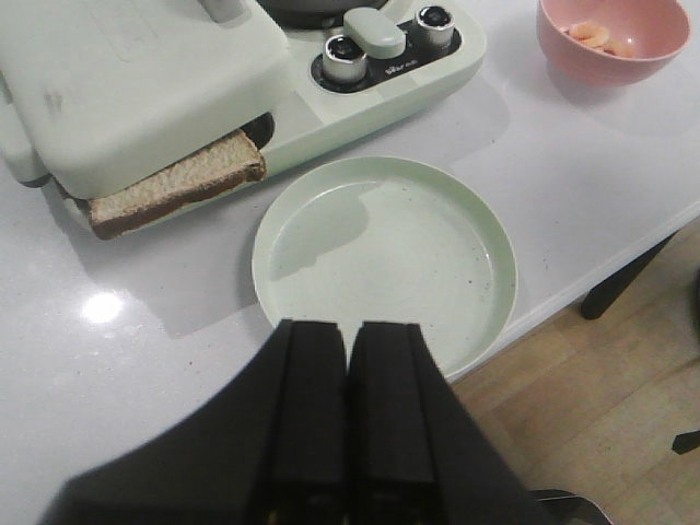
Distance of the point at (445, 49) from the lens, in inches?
about 17.2 in
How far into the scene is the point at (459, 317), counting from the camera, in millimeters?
about 371 mm
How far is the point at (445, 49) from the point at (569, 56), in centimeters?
about 11.5 cm
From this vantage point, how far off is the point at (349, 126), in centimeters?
about 40.3 cm
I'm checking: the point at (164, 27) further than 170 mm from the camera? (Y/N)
Y
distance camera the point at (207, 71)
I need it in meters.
about 0.323 m
